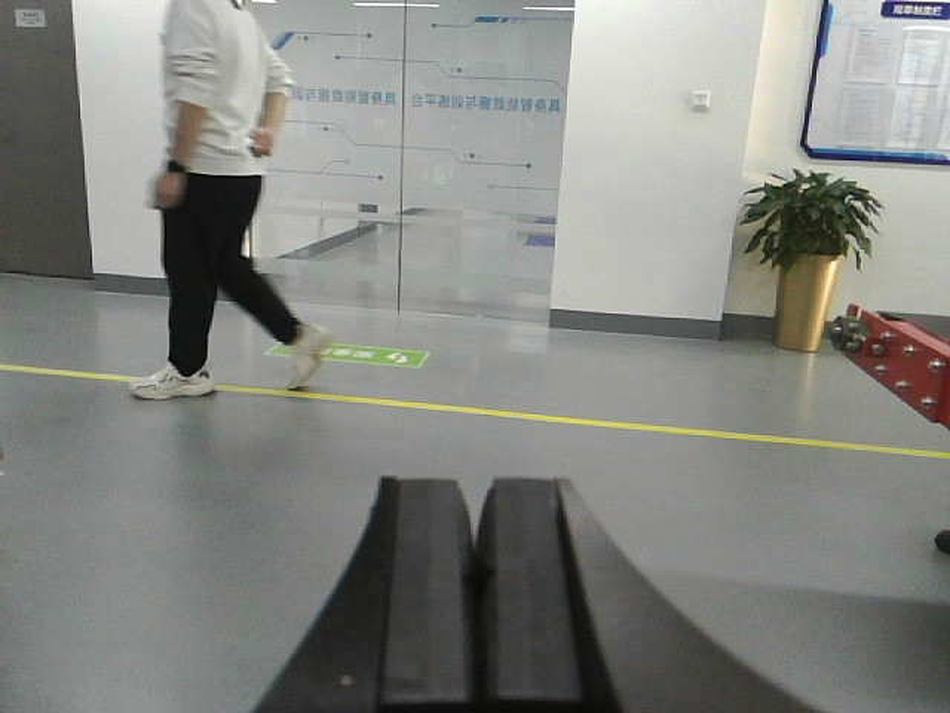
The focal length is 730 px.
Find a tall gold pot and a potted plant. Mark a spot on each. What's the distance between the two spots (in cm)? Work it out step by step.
Tall gold pot: pixel (806, 285), depth: about 378.1 cm
Potted plant: pixel (812, 219), depth: about 357.3 cm
Offset across the image: about 31.8 cm
Depth offset = 378.1 - 357.3 = 20.8 cm
Straight-line distance = sqrt(offset across the image^2 + depth offset^2) = sqrt(31.8^2 + 20.8^2) = 38.0 cm
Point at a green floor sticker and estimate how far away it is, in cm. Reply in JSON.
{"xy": [388, 357], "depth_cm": 335.0}
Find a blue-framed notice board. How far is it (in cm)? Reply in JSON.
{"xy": [879, 92], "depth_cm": 378.8}
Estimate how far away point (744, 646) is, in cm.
152.9
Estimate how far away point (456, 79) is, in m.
3.897
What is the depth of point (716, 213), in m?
3.827
